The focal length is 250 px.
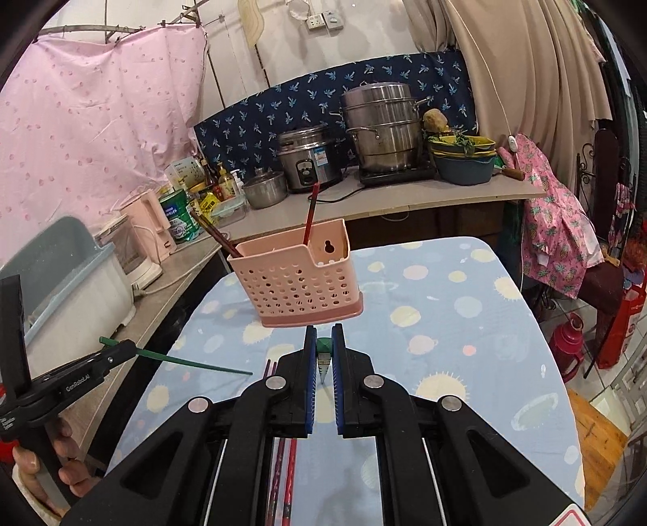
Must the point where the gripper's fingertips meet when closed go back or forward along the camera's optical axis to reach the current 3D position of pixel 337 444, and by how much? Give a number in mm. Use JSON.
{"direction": "forward", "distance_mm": 105}

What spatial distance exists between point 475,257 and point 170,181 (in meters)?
1.283

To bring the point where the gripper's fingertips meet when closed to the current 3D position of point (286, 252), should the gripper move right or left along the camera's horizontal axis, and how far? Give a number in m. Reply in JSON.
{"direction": "left", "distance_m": 0.055}

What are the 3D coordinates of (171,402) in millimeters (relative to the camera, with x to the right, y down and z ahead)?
(-264, 224, 325)

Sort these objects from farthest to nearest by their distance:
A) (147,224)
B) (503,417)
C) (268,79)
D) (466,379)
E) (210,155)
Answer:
(210,155)
(268,79)
(147,224)
(466,379)
(503,417)

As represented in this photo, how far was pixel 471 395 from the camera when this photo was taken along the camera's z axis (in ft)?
0.752

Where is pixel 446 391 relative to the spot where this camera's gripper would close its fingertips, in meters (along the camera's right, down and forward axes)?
(0.142, 0.105, 0.118)

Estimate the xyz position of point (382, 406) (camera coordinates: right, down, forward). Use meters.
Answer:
(0.016, 0.039, 0.063)

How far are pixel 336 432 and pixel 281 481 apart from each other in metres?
0.090

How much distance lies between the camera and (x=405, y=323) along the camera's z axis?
35.7cm

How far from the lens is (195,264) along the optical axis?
24.21 inches

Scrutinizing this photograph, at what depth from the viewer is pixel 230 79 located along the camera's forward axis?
1.006 m

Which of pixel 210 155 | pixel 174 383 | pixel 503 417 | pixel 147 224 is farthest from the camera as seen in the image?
pixel 210 155

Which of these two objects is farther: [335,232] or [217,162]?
[217,162]

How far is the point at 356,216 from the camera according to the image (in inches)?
26.89

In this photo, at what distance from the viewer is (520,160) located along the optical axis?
0.695m

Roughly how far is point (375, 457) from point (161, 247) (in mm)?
855

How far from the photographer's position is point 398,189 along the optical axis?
30.23 inches

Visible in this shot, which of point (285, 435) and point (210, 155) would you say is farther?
point (210, 155)

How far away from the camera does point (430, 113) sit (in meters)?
0.768

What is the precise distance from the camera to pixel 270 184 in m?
0.929

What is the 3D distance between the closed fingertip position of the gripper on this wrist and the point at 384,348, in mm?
227

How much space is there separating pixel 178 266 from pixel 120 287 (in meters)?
0.226

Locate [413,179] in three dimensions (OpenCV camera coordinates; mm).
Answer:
(310, -325, 803)

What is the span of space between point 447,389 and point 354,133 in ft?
2.687

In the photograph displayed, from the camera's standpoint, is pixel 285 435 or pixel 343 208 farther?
pixel 343 208

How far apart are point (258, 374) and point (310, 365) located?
30.2 centimetres
